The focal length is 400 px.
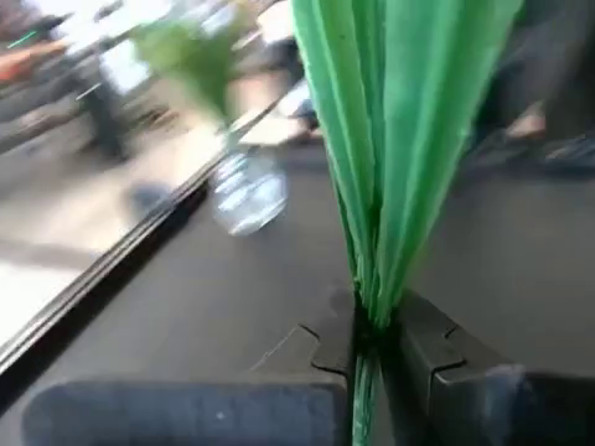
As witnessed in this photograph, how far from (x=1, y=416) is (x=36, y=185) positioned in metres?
3.365

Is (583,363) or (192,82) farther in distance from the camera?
(192,82)

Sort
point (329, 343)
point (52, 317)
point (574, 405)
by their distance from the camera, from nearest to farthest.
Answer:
1. point (574, 405)
2. point (329, 343)
3. point (52, 317)

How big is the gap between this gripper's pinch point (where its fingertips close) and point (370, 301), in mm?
19

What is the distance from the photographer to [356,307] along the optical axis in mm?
82

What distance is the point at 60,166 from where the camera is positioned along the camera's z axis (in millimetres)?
3457

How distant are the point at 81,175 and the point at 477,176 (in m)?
3.322

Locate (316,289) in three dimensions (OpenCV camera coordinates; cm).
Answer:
(2.0, 6.7, 40.7)

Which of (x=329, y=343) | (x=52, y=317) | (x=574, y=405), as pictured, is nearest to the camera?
(x=574, y=405)

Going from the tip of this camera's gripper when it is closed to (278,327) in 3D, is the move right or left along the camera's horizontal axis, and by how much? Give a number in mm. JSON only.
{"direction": "left", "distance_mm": 36}

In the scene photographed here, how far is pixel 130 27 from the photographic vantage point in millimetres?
397

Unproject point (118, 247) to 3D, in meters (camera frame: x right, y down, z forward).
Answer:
(-0.223, 0.030, 0.521)

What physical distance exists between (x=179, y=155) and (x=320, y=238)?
2.978 metres

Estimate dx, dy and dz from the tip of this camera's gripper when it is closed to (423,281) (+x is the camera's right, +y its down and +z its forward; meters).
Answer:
(0.105, 0.038, 0.278)

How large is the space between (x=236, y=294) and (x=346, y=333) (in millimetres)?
367

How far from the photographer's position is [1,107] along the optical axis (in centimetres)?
313.4

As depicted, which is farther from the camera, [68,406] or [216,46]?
[216,46]

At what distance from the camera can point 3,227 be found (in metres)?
2.679

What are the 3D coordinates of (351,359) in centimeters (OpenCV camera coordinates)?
(0.9, 2.2, 6.4)

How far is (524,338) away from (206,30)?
40.1cm

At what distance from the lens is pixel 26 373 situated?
38.8 cm

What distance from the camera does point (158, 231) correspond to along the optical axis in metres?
0.549

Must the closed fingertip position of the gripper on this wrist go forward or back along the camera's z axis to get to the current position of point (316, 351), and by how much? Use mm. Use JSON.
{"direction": "back", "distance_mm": 44}

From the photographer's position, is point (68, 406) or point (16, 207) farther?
point (16, 207)

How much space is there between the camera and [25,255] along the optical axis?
2321mm

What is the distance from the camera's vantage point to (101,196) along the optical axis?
2.843m

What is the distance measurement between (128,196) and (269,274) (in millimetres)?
2587
